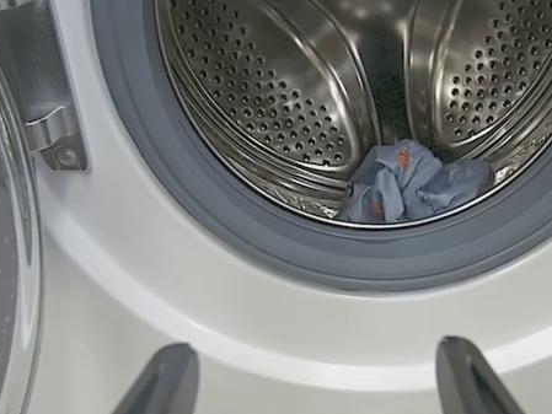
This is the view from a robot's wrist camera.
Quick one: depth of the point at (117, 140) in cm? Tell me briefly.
Approximately 37.2 cm.
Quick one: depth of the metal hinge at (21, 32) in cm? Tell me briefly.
About 33.3 cm from the camera.
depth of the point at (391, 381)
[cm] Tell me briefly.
43.0 cm from the camera.
